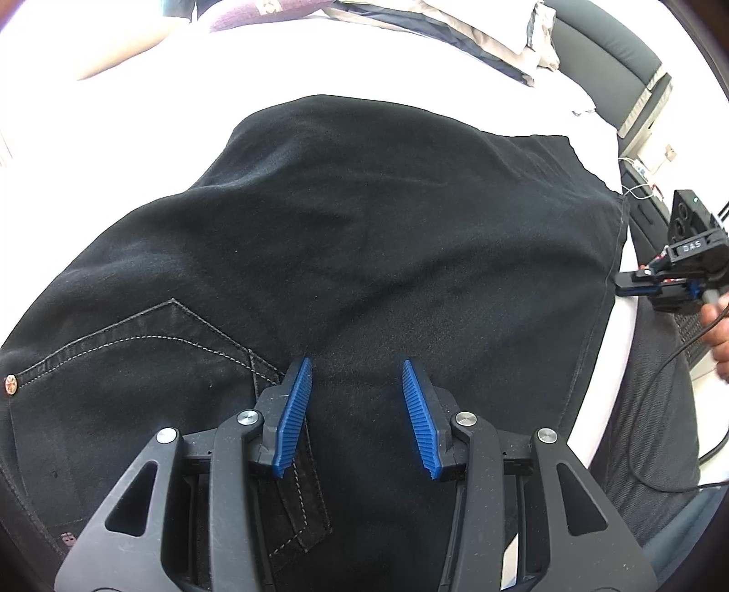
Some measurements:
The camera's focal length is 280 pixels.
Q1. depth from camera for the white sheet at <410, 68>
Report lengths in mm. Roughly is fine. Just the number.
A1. 398

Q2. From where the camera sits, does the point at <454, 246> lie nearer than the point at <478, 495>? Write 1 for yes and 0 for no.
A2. 0

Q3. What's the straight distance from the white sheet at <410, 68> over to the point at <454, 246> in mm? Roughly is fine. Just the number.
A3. 453

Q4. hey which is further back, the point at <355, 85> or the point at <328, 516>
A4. point at <355, 85>

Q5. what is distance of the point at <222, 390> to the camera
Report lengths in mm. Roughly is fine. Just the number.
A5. 121

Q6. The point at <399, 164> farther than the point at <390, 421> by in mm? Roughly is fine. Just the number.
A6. 40

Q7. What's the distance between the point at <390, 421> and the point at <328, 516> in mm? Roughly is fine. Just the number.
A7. 63

